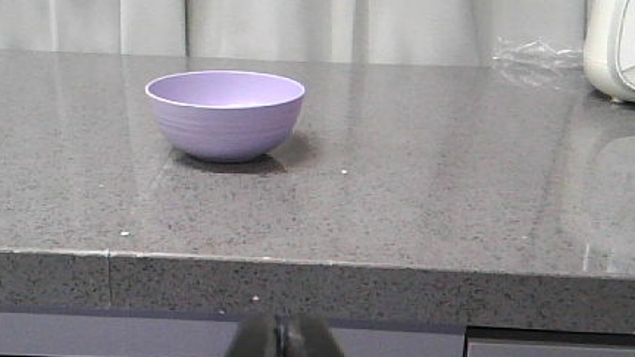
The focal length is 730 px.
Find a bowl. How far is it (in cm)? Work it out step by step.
Location: (221, 115)
Opposite edges: (155, 116), (297, 116)
Apparent size = 297 - 155 = 142 px
Physical size ≈ 11.3 cm
Distance = focal length × physical size / apparent size = 730 × 11.3 / 142 = 58.1 cm
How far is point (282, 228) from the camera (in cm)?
48.6
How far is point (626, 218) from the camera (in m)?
0.517
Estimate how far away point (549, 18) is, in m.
1.023
